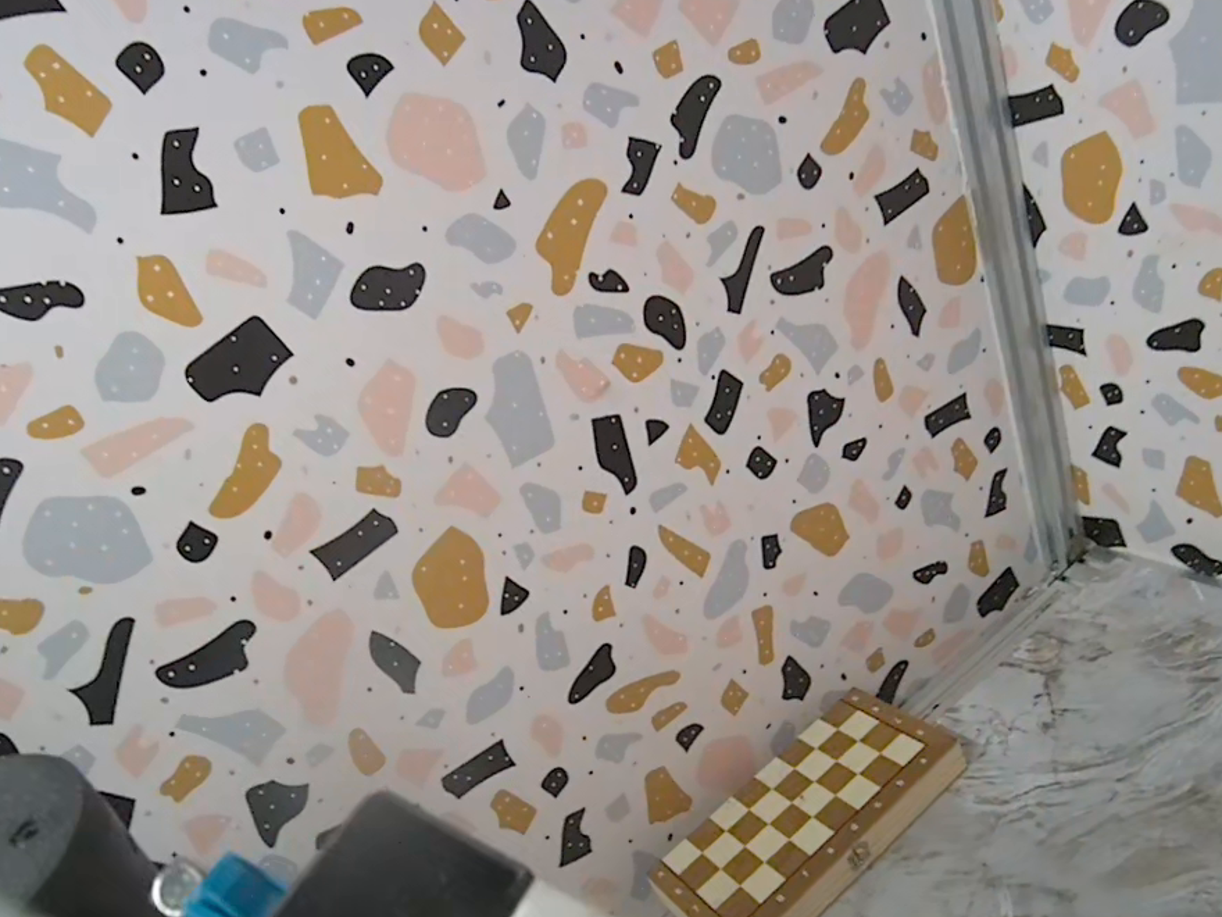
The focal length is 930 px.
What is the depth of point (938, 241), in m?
0.787
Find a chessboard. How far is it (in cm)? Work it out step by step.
Location: (858, 775)
Edges: (762, 769), (860, 873)
Apparent span = √((860 - 762)² + (873 - 769)²) = 143 px
Real span ≈ 11.8 cm
Depth = focal length × real span / apparent span = 930 × 11.8 / 143 = 76.7 cm
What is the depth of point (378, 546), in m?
0.622
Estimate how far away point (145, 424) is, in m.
0.539
